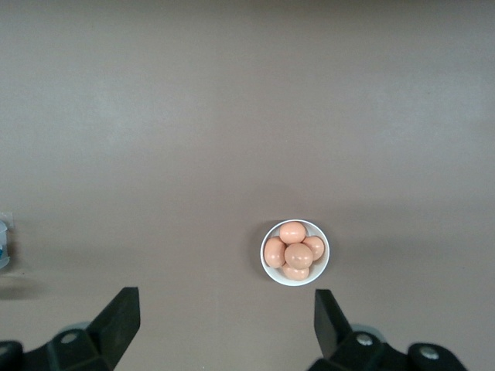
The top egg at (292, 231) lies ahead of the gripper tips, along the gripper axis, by 335 millimetres.
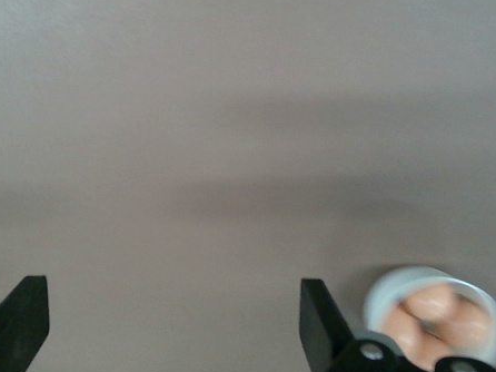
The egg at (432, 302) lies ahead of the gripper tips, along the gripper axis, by 205 millimetres.
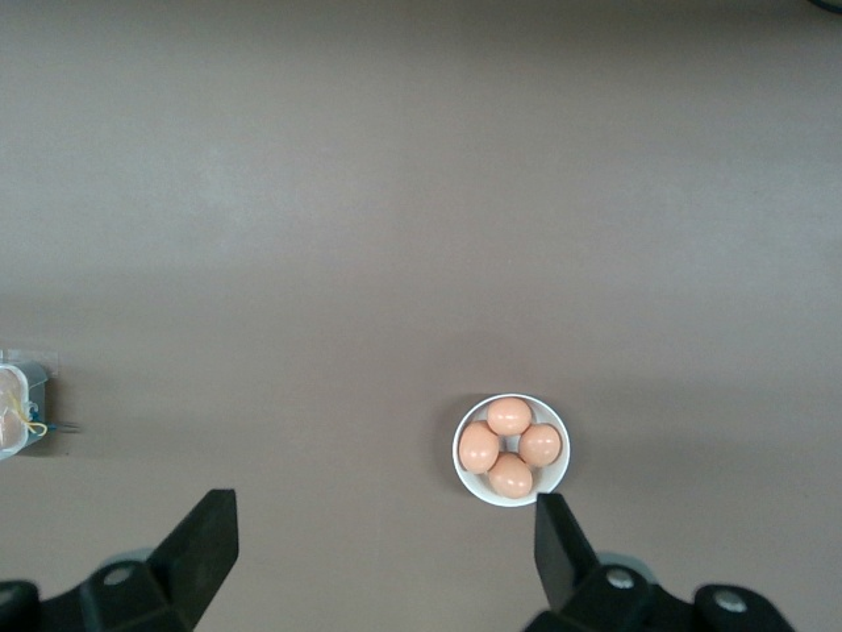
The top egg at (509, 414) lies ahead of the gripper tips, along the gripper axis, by 339 millimetres.
